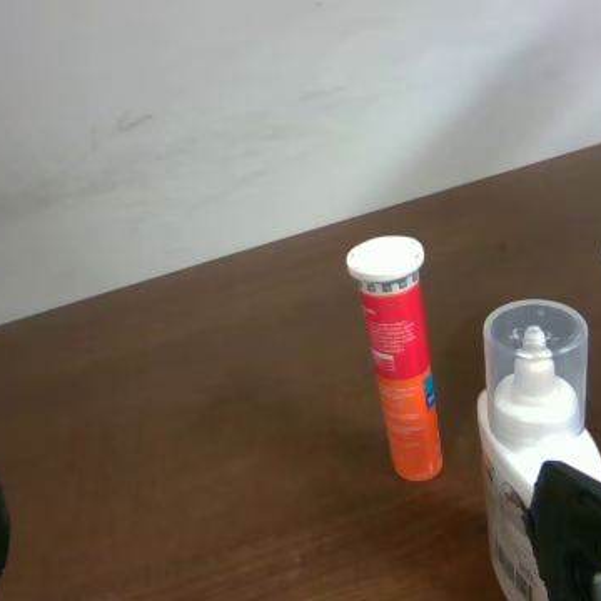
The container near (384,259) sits one hundred sixty-three millimetres from the gripper's fingertips.
